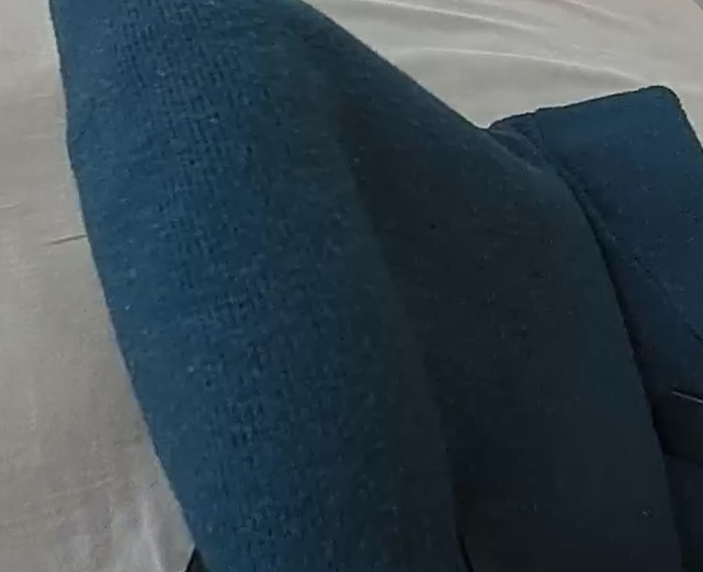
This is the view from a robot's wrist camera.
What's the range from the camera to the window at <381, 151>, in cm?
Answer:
No window in view, so I can't say.
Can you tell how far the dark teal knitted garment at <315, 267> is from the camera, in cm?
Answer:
Depth: 9.6 cm.
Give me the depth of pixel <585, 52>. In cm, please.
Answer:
About 60.9 cm.
